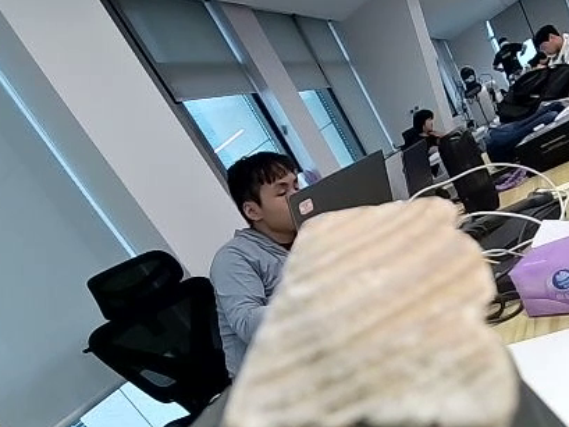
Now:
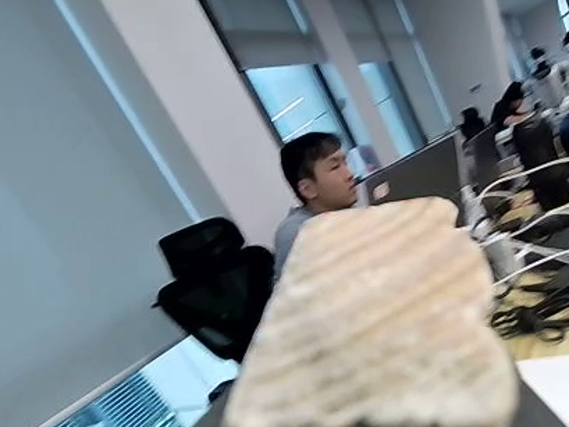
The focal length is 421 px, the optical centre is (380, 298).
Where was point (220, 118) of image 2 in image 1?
[154, 150]
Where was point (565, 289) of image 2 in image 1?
hidden
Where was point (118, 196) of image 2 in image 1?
[48, 236]
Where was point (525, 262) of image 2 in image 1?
hidden
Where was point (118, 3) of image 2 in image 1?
[38, 40]
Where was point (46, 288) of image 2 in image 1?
out of view
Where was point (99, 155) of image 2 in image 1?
[24, 194]
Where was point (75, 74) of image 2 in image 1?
out of view
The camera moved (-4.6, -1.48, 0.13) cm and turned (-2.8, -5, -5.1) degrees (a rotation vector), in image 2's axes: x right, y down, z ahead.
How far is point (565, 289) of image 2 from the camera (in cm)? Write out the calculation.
In image 1: hidden, so can't triangulate
Estimated depth ≈ 54.9 cm
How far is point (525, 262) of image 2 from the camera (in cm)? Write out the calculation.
In image 1: hidden, so can't triangulate
Estimated depth ≈ 67.1 cm
